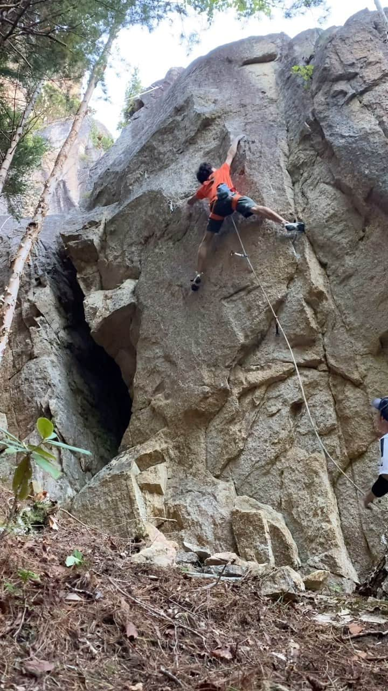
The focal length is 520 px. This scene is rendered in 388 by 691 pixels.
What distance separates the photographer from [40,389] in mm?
8031

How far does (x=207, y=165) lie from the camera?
7.33m

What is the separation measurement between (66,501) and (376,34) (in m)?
7.80

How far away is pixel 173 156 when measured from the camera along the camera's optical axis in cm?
871

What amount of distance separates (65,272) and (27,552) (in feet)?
23.8

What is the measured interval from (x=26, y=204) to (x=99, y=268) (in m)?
5.01

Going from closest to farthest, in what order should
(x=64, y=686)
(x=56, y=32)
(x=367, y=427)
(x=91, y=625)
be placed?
1. (x=64, y=686)
2. (x=91, y=625)
3. (x=367, y=427)
4. (x=56, y=32)

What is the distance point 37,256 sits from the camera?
960 centimetres

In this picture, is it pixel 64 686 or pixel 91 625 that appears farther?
pixel 91 625

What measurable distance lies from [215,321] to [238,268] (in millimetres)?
787

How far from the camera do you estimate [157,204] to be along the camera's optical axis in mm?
8188

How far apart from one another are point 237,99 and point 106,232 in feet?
10.0

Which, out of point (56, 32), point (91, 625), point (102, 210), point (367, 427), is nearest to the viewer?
point (91, 625)

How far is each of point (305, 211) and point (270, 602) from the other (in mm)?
5088

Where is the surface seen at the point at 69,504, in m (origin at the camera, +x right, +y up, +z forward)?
(-1.57, -2.00, 6.57)

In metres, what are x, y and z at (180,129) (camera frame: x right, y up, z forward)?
(-0.23, 3.68, 8.88)

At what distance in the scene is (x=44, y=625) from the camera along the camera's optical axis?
252 cm

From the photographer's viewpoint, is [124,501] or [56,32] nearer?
[124,501]

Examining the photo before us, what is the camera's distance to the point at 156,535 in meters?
5.32

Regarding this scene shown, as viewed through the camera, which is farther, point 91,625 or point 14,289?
point 14,289

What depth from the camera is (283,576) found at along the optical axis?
3.80 meters

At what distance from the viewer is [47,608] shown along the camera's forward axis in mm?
2668

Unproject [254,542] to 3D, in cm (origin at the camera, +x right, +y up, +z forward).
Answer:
(63, -205, 543)
